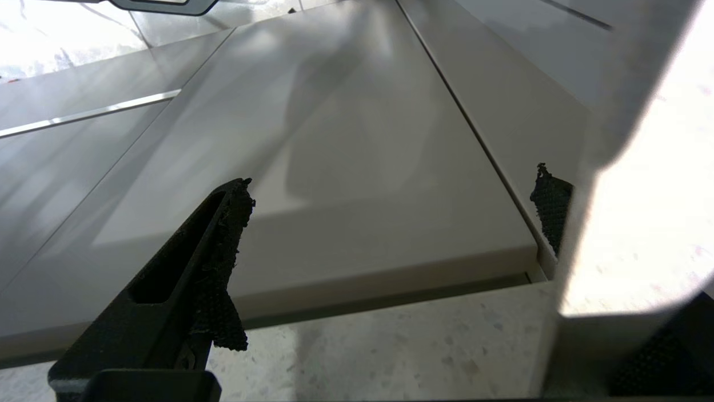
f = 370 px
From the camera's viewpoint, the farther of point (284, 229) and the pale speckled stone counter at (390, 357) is point (284, 229).
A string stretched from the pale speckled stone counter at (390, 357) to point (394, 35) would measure 44.1 centimeters.
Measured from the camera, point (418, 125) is 27.8 centimeters away.
